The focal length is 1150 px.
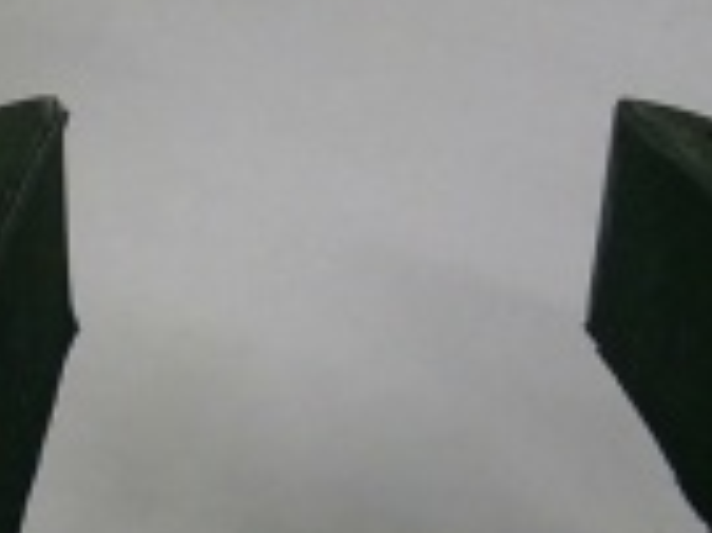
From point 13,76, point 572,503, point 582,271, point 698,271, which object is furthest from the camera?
point 13,76

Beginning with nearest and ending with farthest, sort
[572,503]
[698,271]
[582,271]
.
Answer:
[698,271] < [572,503] < [582,271]

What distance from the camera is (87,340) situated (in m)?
0.150

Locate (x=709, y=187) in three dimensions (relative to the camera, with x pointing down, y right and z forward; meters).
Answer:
(-0.006, 0.026, 0.089)

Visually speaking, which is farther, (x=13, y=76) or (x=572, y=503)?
(x=13, y=76)

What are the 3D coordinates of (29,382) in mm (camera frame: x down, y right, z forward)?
(8, -24, 84)

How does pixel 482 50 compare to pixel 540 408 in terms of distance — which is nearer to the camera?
pixel 540 408

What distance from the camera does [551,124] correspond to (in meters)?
0.179

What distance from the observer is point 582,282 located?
0.520 feet

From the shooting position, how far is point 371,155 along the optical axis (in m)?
0.173

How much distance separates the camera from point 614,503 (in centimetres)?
13.8

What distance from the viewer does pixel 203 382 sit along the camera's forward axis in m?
0.146

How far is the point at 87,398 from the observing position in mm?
144

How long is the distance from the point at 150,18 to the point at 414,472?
0.096 meters

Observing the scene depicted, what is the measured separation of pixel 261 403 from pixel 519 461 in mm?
32

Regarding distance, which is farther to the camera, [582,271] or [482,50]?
[482,50]

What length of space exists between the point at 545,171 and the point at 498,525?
0.189 ft

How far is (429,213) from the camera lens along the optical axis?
166 mm

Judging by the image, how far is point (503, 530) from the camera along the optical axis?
0.444 ft

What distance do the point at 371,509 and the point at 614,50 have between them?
9.3cm

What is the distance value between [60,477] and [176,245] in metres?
0.038

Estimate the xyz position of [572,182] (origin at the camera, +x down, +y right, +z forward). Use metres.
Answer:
(-0.013, 0.031, 0.171)

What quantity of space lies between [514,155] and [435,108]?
15 millimetres
